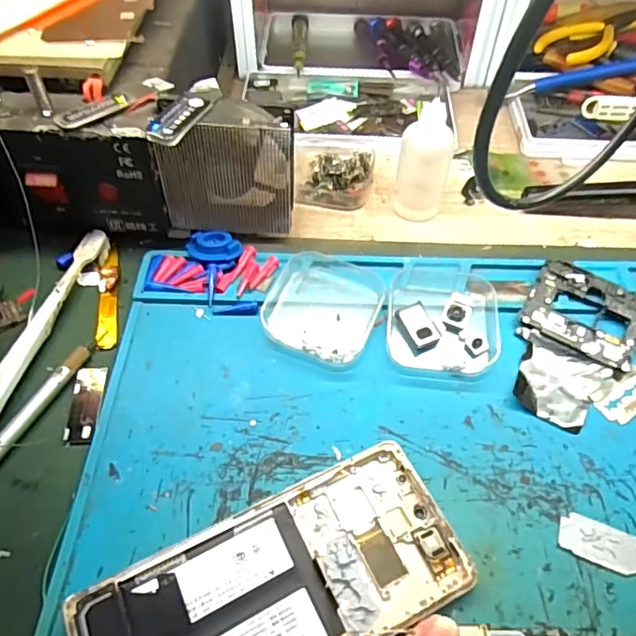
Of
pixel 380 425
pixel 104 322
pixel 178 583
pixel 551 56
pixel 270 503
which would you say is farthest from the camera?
pixel 551 56

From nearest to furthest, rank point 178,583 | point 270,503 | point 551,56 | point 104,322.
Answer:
point 178,583
point 270,503
point 104,322
point 551,56

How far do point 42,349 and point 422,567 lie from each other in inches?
9.29

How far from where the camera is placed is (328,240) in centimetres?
37.1

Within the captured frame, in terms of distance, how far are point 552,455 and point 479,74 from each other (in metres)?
0.343

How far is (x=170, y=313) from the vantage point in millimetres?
325

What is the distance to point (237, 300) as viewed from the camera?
12.99 inches

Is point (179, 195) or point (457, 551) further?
point (179, 195)

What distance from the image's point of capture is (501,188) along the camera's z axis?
0.407 meters

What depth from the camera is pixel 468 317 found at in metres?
0.319

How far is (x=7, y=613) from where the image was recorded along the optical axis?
9.12 inches

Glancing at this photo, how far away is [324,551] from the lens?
24.4cm

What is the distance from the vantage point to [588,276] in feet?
1.113

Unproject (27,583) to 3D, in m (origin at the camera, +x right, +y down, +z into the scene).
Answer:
(-0.128, 0.118, 0.239)

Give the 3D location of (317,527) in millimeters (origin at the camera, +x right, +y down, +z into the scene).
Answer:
(0, 97, 250)

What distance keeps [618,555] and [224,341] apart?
225mm

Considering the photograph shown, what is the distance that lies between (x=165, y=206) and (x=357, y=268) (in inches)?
5.04

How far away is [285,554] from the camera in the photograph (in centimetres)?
23.9

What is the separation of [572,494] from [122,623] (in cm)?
21.3

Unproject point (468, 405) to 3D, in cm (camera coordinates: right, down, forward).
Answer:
(8.2, 4.8, 29.3)

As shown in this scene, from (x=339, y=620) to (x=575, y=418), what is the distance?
6.35 inches

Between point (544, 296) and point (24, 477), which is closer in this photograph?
point (24, 477)

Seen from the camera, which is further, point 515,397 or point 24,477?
point 515,397
